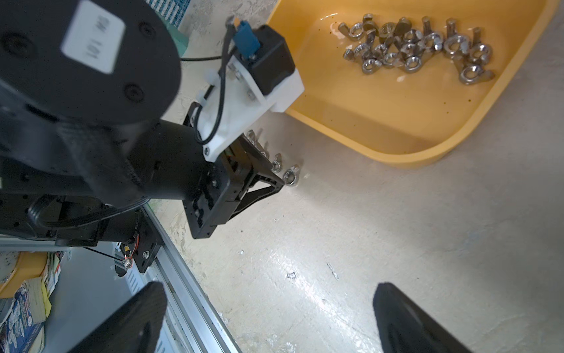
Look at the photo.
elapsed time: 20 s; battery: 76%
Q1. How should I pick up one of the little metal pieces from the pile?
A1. Gently pinch just one.

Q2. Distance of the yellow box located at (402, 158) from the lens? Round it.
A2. ~17 centimetres

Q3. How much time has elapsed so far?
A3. So far, 20 seconds have elapsed.

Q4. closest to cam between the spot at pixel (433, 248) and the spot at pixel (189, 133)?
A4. the spot at pixel (189, 133)

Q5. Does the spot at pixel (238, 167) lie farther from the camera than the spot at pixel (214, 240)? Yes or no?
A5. no

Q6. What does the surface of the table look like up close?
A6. It is pale and scuffed, with small specks and marks scattered across it.

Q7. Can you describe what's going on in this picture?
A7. A black robot arm with a gripper is reaching over a pale, scuffed work surface, close to some small metal pieces. A yellow-orange bin at the top holds a pile of similar shiny metal hardware. Dark fingers, probably belonging to the gripper carrying the camera, poke in at the bottom edge.

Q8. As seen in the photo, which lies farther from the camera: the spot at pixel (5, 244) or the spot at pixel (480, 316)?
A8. the spot at pixel (5, 244)

